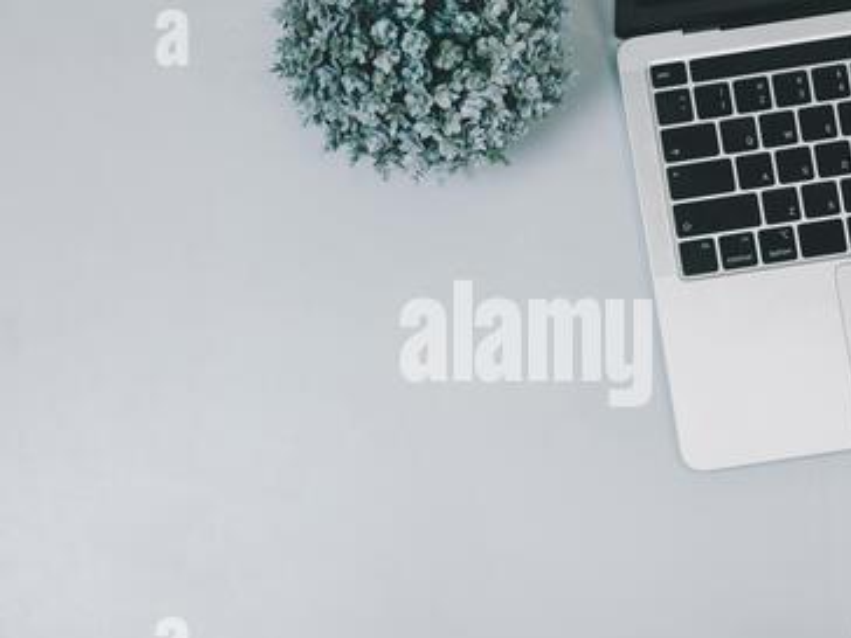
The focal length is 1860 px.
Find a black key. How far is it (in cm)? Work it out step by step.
Position in the image: (716, 216)
Endpoints: (676, 223), (758, 209)
Size in pixels = sqrt((758 - 676)^2 + (223 - 209)^2) = 83 px
Actual size: about 4.0 cm
Distance = focal length * actual size / size in pixels = 1860 * 4.0 / 83 = 89.6 cm
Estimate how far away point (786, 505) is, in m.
0.93
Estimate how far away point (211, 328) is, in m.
0.93
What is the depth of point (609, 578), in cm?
92.9
